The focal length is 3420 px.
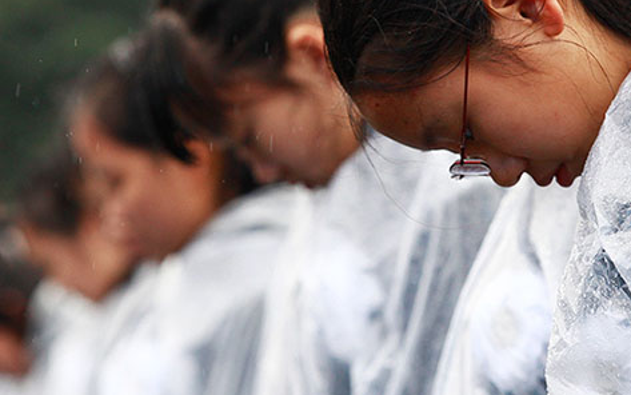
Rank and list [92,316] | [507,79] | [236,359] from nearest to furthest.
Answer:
[507,79] → [236,359] → [92,316]

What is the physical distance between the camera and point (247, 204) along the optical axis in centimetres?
677

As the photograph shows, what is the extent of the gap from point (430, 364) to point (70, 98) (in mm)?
3185

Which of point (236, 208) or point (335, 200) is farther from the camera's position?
point (236, 208)

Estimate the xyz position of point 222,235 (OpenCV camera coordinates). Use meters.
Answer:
(-0.18, 0.07, 6.67)

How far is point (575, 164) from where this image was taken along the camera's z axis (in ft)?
11.2

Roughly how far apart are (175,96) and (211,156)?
3.86ft

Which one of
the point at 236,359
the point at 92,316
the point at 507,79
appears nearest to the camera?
the point at 507,79

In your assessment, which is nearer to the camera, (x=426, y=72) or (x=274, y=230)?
(x=426, y=72)

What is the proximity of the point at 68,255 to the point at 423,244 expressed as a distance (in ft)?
15.8

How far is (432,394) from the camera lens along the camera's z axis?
4.81m

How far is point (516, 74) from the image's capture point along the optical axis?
10.8 feet

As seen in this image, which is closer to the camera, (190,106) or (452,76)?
(452,76)

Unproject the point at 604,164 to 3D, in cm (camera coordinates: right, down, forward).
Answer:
(27, -3, 317)

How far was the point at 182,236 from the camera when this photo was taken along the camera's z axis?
6919 millimetres

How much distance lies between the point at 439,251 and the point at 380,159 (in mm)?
438

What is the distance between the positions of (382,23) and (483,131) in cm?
15

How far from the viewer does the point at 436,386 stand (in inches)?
176

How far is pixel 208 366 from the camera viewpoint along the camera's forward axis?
6.48 meters

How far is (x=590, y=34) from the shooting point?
330 cm

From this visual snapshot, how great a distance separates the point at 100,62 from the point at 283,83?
6.23ft

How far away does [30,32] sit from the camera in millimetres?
30562

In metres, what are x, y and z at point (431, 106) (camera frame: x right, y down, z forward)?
(0.11, -0.09, 3.38)
